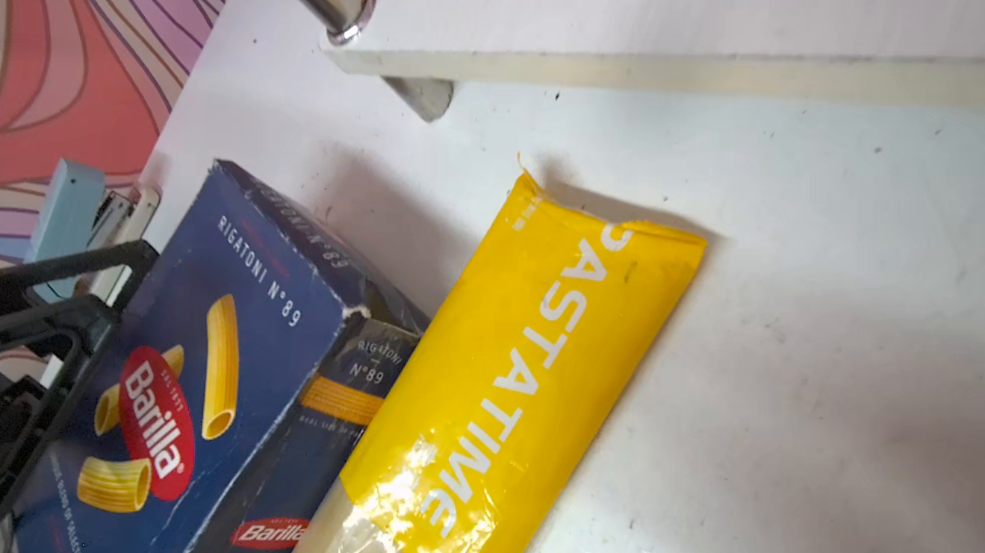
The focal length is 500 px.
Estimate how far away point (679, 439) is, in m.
0.175
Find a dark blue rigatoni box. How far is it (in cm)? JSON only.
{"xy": [176, 489], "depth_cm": 19.8}
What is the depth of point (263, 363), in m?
0.197
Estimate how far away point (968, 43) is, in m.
0.106
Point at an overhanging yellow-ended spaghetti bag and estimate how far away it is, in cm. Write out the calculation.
Pixel: (554, 311)
Opposite edges: (362, 437), (529, 541)
Size in the image = sqrt((529 - 362)^2 + (541 - 437)^2) = 197 px
True size: about 7.7 cm
Depth = focal length * true size / size in the image = 500 * 7.7 / 197 = 19.5 cm
